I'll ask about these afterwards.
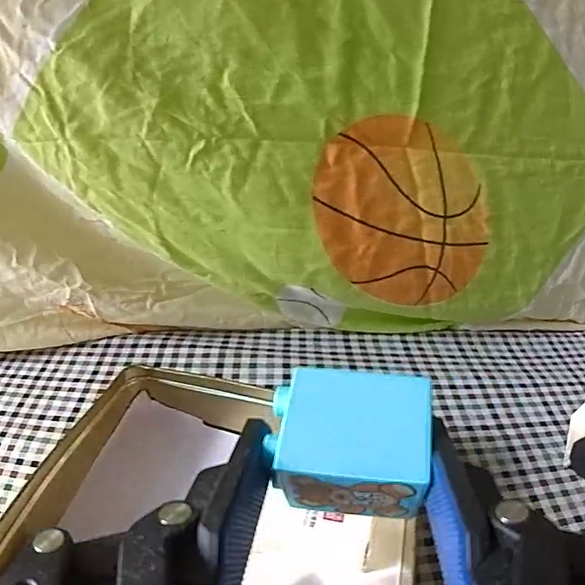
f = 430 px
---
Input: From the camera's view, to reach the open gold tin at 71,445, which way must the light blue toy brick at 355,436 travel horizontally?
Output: left
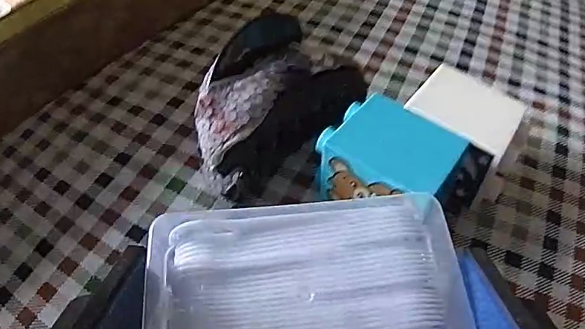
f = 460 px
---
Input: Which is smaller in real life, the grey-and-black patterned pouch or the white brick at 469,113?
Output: the white brick
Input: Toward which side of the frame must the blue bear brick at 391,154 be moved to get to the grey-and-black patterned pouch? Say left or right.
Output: left
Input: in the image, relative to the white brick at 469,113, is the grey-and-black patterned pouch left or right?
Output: left
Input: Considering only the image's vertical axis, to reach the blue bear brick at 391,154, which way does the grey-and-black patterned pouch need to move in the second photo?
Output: down
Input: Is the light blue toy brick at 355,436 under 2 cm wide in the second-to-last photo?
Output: no
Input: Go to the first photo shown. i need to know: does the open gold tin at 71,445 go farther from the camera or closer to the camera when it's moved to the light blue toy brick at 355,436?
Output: closer
